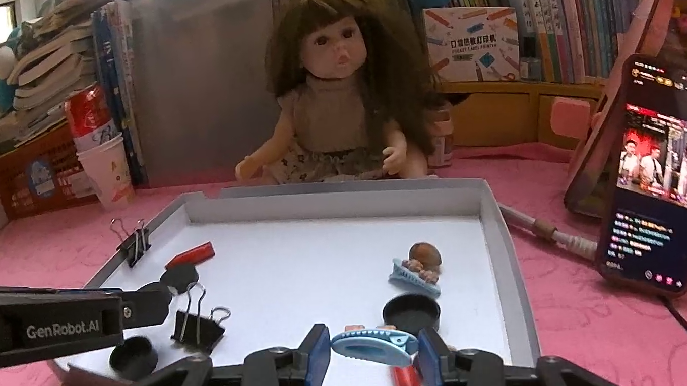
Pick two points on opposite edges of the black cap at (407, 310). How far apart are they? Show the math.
Physical size ≈ 3.4 cm
Opposite edges: (386, 303), (439, 322)
Size in pixels = √((439 − 386)² + (322 − 303)²) = 56 px
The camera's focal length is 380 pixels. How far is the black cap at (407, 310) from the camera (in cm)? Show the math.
Depth = focal length × physical size / size in pixels = 380 × 3.4 / 56 = 23.1 cm
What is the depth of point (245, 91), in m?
0.443
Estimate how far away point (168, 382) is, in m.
0.075
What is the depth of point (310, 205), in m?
0.342
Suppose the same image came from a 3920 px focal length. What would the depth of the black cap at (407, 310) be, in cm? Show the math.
Depth = focal length × physical size / size in pixels = 3920 × 3.4 / 56 = 238.0 cm
